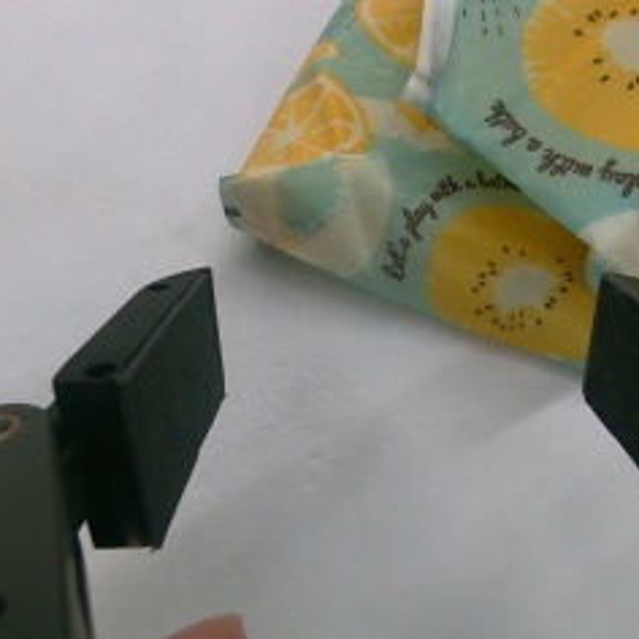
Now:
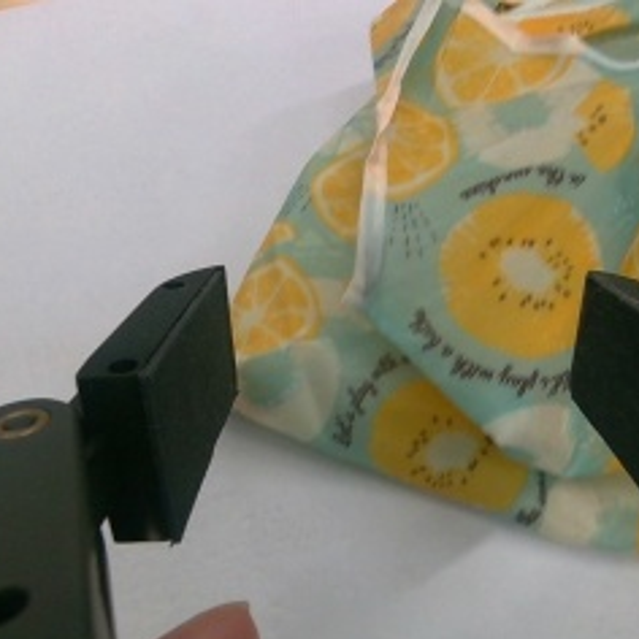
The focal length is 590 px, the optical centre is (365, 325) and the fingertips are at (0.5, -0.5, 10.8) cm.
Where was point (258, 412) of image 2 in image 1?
[294, 240]
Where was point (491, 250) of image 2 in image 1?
[590, 25]
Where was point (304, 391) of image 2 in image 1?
[350, 212]
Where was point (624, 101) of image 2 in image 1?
out of view
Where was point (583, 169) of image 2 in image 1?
out of view
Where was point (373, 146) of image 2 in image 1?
out of view
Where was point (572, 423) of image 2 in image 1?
out of view
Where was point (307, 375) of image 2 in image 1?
[354, 192]
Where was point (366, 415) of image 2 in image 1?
[424, 242]
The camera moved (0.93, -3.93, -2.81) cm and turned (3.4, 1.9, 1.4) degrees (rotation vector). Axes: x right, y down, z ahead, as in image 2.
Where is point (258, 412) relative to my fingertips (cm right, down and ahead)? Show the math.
Same point in image 1: (294, 240)
Lens distortion: small
Corrected for the turn = (294, 240) rotated by (-3.4, -1.9, -1.4) degrees = (273, 277)
Parallax in y = 277 - 412 = -135 px
Pixels from centre = 277 - 325 = -48 px
Depth = (focal length · move down - pixels from centre · move ahead) / parallax = (590 · (-3.93) - (-48) · (-2.81)) / (-135) = (-2318.7 - 134.88) / (-135) = -2453.58 / (-135) = 18.2 cm
Right of the camera = (x - centre x) · depth / focal length = (258 - 365) · 18.2 / 590 = -3.3 cm
Down from the camera = (y - centre y) · depth / focal length = (412 - 325) · 18.2 / 590 = 2.7 cm
From the fingertips = (right, down, depth) - fingertips = (-3.3, 2.7, 18.2) - (0.5, -0.5, 10.8) = (-3.8, 3.2, 7.4) cm
Between the fingers? no
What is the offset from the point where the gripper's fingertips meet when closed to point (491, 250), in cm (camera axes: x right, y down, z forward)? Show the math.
Same point in image 1: (590, 25)
Lens distortion: small
Corrected for the turn = (590, 25) rotated by (-3.4, -1.9, -1.4) degrees = (555, 66)
Parallax in y = 66 - 250 = -184 px
Pixels from centre = 66 - 325 = -259 px
Depth = (focal length · move down - pixels from centre · move ahead) / parallax = (590 · (-3.93) - (-259) · (-2.81)) / (-184) = (-2318.7 - 727.79) / (-184) = -3046.49 / (-184) = 16.6 cm
Right of the camera = (x - centre x) · depth / focal length = (491 - 365) · 16.6 / 590 = 3.5 cm
Down from the camera = (y - centre y) · depth / focal length = (250 - 325) · 16.6 / 590 = -2.1 cm
From the fingertips = (right, down, depth) - fingertips = (3.5, -2.1, 16.6) - (0.5, -0.5, 10.8) = (3.0, -1.6, 5.8) cm
Between the fingers? no
